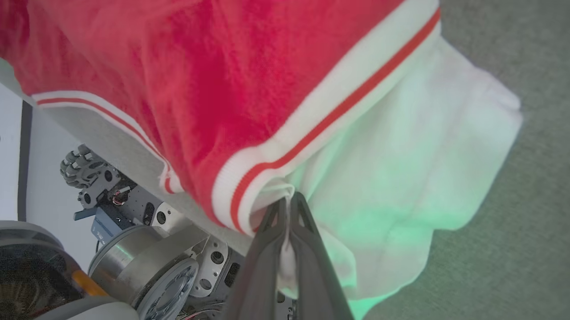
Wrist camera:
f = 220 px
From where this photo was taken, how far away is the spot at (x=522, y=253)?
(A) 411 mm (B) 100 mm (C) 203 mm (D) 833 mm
B

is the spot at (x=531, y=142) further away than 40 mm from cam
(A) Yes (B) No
A

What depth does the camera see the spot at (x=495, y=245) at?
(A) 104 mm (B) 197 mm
A

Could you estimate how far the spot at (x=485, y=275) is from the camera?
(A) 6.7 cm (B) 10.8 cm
B

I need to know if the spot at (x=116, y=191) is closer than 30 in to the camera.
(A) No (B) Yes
B

